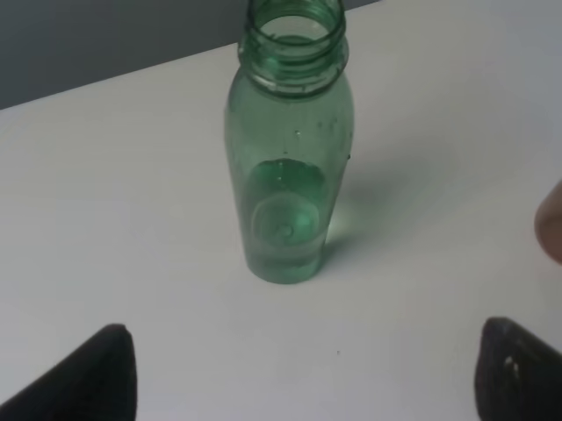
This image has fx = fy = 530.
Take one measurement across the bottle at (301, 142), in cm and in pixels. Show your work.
Actual size ≈ 6.1 cm
Edges: (226, 142), (351, 142)
Apparent size = 351 - 226 = 125 px
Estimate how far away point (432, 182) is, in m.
0.416
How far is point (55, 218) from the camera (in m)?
0.390
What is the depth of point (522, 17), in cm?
52.2
